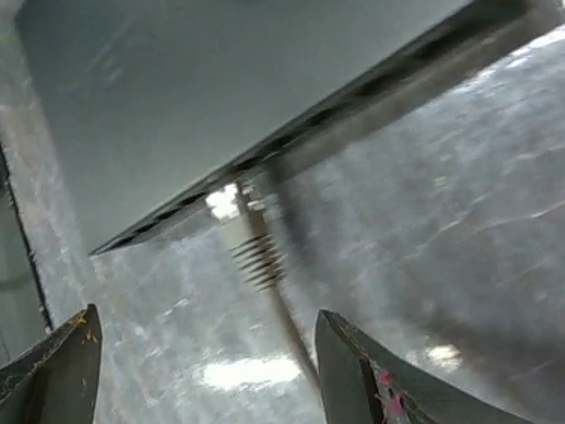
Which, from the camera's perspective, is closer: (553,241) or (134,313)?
(553,241)

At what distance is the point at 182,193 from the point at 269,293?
3.9cm

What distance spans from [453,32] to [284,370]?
11.4 cm

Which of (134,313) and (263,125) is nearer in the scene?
(263,125)

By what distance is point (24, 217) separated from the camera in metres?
0.30

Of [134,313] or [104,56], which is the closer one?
[104,56]

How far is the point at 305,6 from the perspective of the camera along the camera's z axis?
133 mm

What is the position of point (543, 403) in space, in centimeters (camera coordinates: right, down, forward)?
(5.9, 4.3, 13.7)

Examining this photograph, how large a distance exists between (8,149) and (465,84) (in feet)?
0.83

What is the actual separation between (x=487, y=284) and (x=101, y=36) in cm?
13.7

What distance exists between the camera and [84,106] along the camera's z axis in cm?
20.0

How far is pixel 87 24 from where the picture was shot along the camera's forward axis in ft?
0.63

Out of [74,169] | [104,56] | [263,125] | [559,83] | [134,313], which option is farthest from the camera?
[134,313]

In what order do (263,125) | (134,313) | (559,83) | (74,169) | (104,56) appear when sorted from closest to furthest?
(559,83), (263,125), (104,56), (74,169), (134,313)

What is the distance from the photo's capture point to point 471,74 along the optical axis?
0.14 m

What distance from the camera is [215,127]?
0.518 feet

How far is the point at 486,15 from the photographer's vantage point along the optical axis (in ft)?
0.39

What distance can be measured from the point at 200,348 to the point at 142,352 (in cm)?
4.2

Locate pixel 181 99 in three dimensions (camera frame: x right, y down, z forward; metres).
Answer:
(-0.029, -0.031, 0.166)

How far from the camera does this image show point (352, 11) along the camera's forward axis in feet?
0.41

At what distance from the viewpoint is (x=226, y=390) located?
0.21 m

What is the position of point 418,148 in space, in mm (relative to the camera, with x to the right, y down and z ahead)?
(33, -15, 148)
